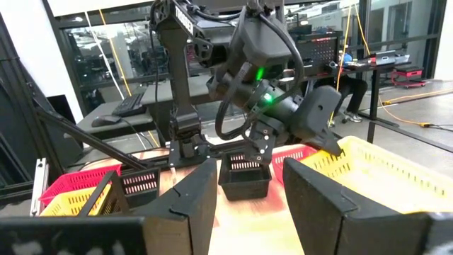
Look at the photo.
**Question:** how to center the jaws on the yellow basket located at (386, 170)? left or right, up or down, how much
Give it in millimetres.
**Answer:** 229 right; 132 down

**Question:** Range to the yellow basket located at (386, 170)? Give it in millimetres. Leave out the unit.
**Answer:** 356

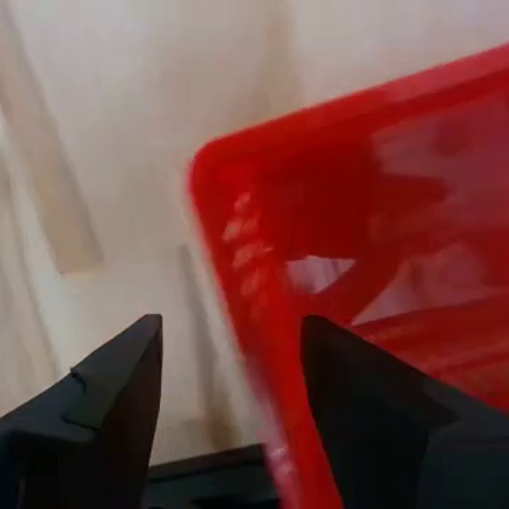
**Question:** how to center the jaws on the red basket located at (422, 211)? left or right, up or down, how much
Give it in millimetres.
**Answer:** 61 right; 20 up

**Question:** Range to the red basket located at (422, 211)? Give it in millimetres. Leave out the unit.
**Answer:** 143

